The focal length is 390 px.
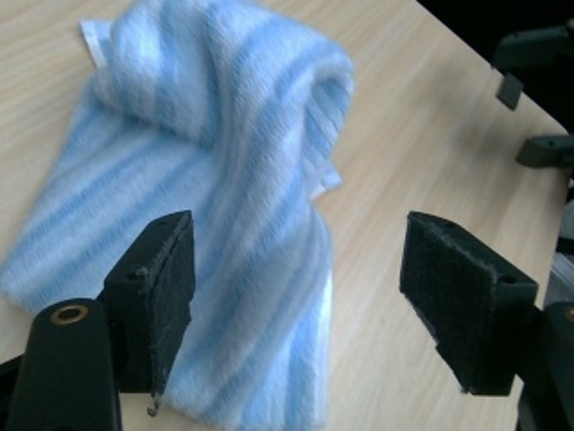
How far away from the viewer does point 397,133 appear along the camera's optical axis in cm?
29.0

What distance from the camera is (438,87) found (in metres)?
0.336

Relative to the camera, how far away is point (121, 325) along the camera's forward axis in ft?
0.225

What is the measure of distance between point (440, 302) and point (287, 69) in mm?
101

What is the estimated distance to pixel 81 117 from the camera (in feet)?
0.616

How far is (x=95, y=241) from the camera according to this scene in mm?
154

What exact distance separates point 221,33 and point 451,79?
0.865 ft

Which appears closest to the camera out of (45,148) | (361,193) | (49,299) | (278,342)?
(49,299)

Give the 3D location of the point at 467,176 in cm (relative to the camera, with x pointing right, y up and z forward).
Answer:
(13.5, 2.9, 30.0)

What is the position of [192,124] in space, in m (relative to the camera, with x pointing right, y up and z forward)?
(-0.043, 0.041, 0.174)

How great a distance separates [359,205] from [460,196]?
0.299 ft

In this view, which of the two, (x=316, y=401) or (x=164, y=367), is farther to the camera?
(x=316, y=401)

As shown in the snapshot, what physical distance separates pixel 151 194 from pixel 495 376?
142 mm

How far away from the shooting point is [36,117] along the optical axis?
18.5 centimetres

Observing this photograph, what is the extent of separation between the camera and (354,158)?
260 millimetres

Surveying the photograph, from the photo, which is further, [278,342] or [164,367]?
[278,342]

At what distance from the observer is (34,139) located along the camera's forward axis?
18.0cm

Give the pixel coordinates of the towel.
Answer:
[226, 180]
